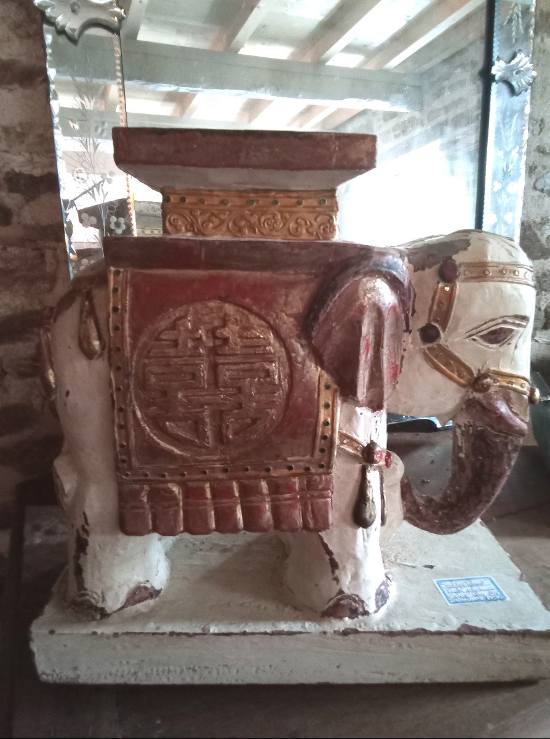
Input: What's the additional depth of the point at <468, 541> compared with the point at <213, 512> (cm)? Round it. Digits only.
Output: 22
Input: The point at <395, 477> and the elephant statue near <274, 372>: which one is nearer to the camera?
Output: elephant statue near <274, 372>
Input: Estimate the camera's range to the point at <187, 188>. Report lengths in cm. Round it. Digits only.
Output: 62
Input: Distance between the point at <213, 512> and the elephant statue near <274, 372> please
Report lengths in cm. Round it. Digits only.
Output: 15
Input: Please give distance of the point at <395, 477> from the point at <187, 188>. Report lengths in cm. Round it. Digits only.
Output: 39
